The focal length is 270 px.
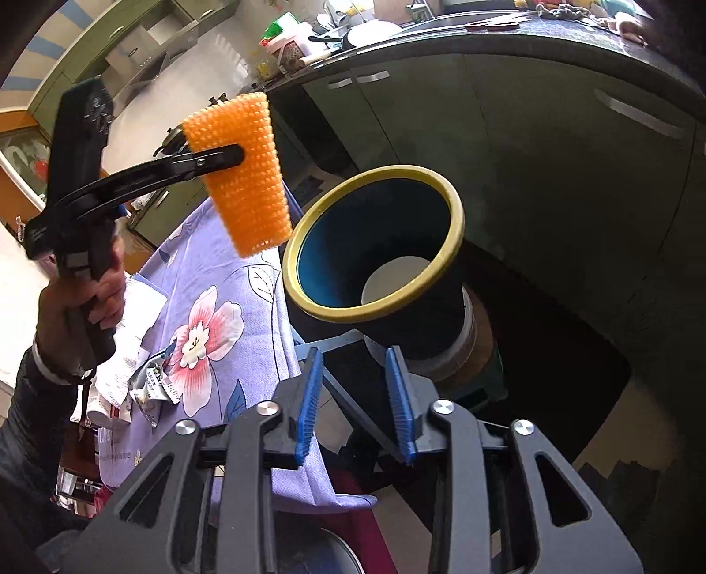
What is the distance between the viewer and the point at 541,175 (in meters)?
0.402

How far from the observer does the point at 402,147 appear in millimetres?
769

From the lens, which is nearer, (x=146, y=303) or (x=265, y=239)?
(x=265, y=239)

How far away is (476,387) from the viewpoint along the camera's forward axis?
0.524 meters

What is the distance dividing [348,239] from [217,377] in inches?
11.07

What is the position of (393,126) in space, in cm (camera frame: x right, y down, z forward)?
(12.9, -49.3, 70.2)

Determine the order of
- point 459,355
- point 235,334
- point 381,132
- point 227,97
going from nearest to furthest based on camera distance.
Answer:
point 235,334 → point 459,355 → point 381,132 → point 227,97

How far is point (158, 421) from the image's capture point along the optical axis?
0.849 feet

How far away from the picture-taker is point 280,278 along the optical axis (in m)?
0.311

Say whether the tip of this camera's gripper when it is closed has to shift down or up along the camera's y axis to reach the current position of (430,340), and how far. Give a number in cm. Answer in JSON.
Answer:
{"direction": "down", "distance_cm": 3.7}

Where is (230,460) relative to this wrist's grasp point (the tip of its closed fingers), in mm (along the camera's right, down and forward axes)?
(-32, 7, -74)

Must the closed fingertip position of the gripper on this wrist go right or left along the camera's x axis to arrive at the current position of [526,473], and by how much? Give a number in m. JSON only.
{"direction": "right", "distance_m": 0.044}

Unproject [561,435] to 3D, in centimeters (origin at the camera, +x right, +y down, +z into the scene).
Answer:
(61.0, 41.5, 52.1)

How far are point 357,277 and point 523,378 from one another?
61.6cm

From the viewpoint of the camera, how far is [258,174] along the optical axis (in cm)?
19.9

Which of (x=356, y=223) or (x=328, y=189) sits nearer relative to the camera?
(x=356, y=223)

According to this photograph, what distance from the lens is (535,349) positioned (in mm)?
680

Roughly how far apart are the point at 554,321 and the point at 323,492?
842mm

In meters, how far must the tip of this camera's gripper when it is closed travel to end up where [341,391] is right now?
0.529

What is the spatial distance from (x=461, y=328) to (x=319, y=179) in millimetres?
1722

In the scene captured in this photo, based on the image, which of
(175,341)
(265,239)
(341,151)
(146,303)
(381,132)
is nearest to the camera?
(265,239)

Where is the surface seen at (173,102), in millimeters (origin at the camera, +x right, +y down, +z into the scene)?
(-1477, -1575, 1483)

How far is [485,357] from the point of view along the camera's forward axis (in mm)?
482

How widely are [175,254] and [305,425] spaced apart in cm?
59.8

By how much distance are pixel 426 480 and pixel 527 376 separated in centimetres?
43.8

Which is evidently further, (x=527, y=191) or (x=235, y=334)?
(x=527, y=191)

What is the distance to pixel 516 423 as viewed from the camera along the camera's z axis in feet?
0.220
